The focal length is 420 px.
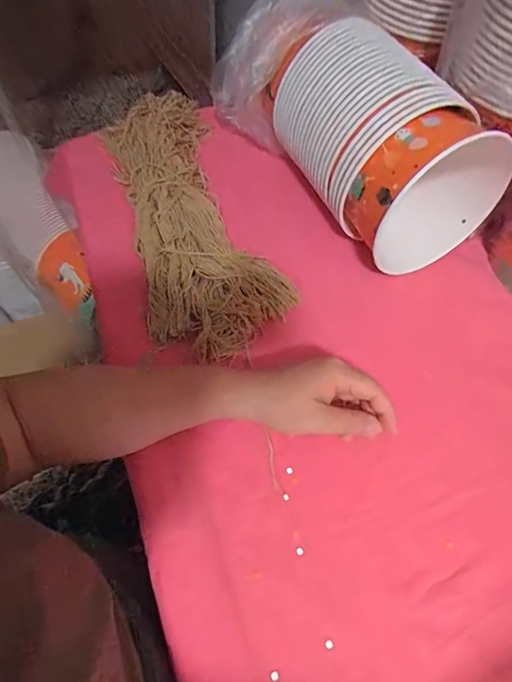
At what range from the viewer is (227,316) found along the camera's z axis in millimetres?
397

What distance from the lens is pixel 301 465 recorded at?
369mm

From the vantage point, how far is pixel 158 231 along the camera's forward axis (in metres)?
0.466

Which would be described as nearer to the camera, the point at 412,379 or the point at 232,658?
the point at 232,658

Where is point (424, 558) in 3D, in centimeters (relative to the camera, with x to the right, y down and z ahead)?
(13.6, 17.6, 33.9)

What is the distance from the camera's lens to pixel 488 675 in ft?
0.989

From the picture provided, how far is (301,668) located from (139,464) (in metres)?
0.193

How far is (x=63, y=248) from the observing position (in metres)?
0.693

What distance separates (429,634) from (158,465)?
0.807ft

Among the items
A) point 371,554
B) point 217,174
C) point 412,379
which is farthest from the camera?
point 217,174

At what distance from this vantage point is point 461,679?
300 mm

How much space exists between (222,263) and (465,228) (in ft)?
0.952

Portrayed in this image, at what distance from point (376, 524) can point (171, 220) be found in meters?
0.373

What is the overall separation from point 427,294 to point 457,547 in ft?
0.863

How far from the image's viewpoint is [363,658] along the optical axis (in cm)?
30.3

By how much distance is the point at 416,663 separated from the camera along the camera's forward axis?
30.3 centimetres

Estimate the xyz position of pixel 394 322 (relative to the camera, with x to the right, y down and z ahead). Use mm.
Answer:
(151, -21, 455)

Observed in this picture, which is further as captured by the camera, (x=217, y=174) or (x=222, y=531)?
(x=217, y=174)

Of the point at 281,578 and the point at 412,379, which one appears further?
the point at 412,379

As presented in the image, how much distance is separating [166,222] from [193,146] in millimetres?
190

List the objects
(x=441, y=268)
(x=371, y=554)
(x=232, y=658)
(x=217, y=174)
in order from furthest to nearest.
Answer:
(x=217, y=174) → (x=441, y=268) → (x=371, y=554) → (x=232, y=658)

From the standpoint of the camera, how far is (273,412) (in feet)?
1.073

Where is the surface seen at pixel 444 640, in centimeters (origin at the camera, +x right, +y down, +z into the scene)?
(14.0, 22.2, 31.0)
